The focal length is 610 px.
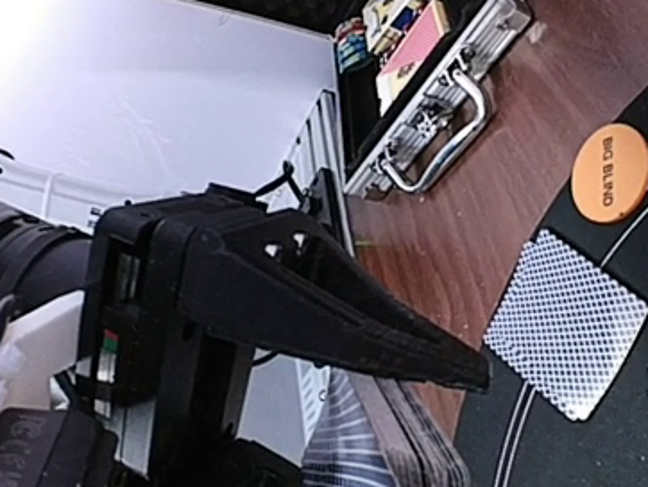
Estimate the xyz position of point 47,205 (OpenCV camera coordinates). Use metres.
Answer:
(-0.218, -0.029, 0.445)

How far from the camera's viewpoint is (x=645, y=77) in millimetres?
258

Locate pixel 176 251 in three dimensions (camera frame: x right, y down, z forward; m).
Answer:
(-0.034, 0.002, 0.138)

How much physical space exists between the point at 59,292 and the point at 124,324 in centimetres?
3.4

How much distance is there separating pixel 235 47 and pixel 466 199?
0.353m

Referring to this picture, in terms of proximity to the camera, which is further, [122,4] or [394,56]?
[122,4]

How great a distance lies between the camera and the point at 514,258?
326 mm

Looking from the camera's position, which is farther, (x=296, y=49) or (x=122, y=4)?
(x=296, y=49)

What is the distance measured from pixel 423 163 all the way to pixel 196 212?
29.2 cm

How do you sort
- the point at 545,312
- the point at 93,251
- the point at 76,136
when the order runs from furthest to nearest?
the point at 76,136
the point at 545,312
the point at 93,251

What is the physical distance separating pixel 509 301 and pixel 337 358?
0.204 m

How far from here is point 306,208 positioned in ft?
1.941

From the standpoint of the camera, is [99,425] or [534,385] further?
[534,385]

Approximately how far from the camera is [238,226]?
0.147m

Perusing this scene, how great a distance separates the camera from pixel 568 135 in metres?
0.304

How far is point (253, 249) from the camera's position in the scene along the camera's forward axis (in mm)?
140

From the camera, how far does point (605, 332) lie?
25.0 cm

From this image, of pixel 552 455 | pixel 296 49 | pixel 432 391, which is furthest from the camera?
pixel 296 49

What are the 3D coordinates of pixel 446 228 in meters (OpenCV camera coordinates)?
(0.081, -0.010, 0.396)

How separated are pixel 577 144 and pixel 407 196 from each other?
6.88 inches

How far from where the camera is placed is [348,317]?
13.8cm

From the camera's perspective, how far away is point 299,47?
62.9cm

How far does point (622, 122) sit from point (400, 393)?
0.201 m
